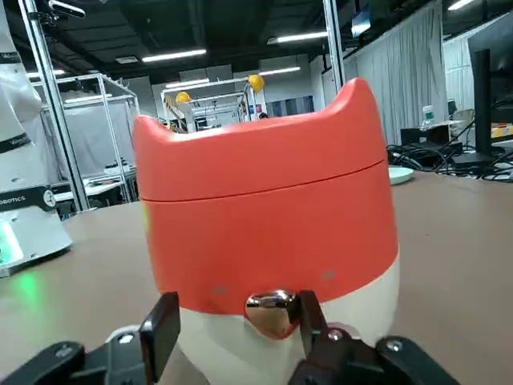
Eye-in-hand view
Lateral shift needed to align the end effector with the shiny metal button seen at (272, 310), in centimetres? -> 1.6 cm to the right
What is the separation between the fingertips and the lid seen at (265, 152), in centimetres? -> ~7.6 cm
